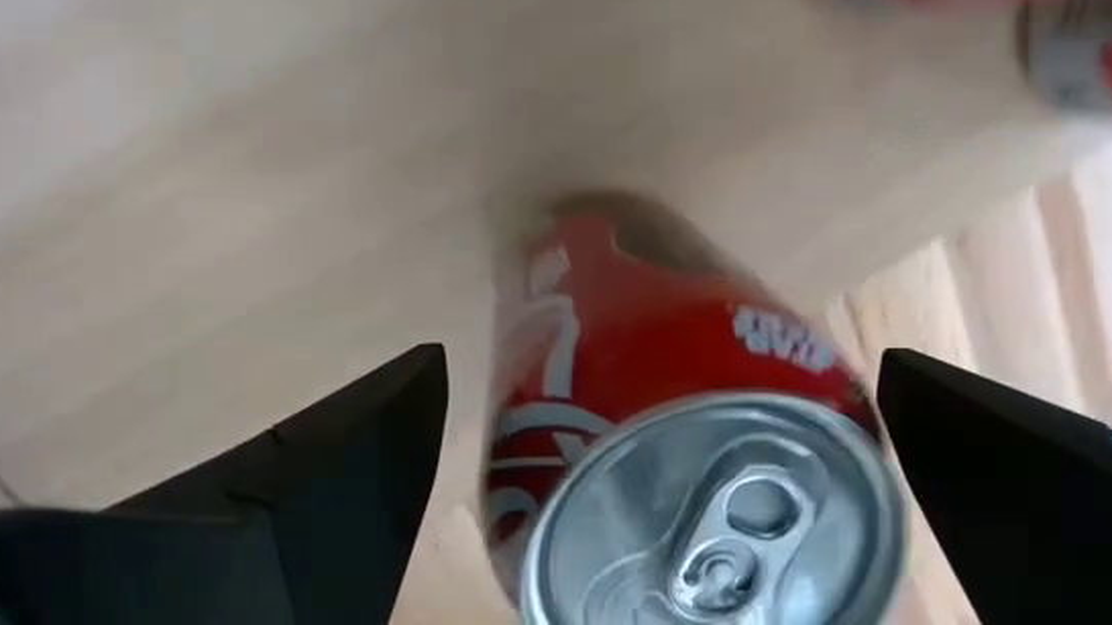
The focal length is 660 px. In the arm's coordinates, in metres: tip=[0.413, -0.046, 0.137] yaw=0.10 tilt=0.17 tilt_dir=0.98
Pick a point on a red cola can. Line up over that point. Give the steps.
Red cola can: at (679, 442)
Spot straight below the gripper: (681, 371)
Gap right in the picture ≈ -0.006 m
Gap up in the picture ≈ 0.003 m
Picture right, in the arm's axes = (cos(yaw), sin(yaw)) = (cos(0.10), sin(0.10)) = (0.995, 0.100)
Picture up, in the arm's axes = (-sin(yaw), cos(yaw)) = (-0.100, 0.995)
Move = gap right * picture right + gap up * picture up = -0.006 * (0.995, 0.100) + 0.003 * (-0.100, 0.995) = (-0.006, 0.002) m
New position = tip + move = (0.413, -0.046) + (-0.006, 0.002) = (0.407, -0.044) m
Distance to move = sqrt((-0.006)^2 + 0.002^2) = 0.006 m
Lined up to begin with (within 0.02 m)? 0.006 < 0.02, so yes
